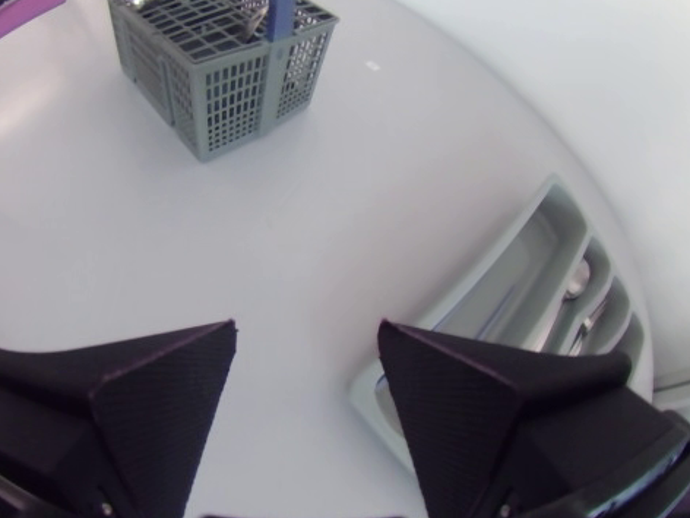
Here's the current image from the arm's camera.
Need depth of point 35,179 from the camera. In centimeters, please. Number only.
22.0
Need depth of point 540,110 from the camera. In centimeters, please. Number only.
52.2
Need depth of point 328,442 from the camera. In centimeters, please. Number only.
22.9
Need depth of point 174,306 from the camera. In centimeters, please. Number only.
23.2
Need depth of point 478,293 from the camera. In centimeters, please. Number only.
31.8
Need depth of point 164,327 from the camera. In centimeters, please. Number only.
22.3
